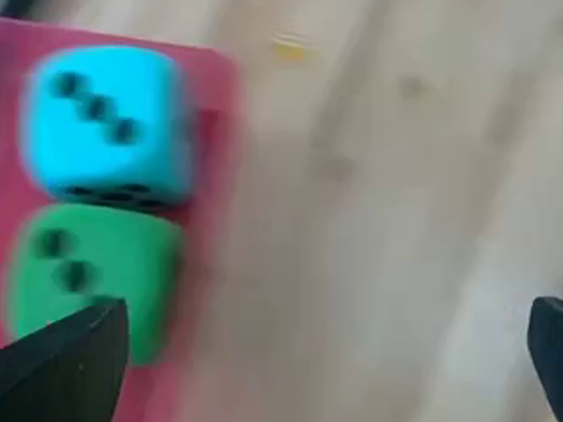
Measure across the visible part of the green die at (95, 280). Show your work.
Physical size: about 8.4 cm
Opposite edges: (9, 265), (169, 294)
Size in pixels = sqrt((169 - 9)^2 + (294 - 265)^2) = 163 px
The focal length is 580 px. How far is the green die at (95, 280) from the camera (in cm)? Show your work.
Depth = focal length * physical size / size in pixels = 580 * 8.4 / 163 = 29.9 cm
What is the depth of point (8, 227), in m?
0.393
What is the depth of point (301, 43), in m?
0.407
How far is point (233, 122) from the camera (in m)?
0.397
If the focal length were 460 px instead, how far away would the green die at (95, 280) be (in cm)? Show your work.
Depth = focal length * physical size / size in pixels = 460 * 8.4 / 163 = 23.7 cm
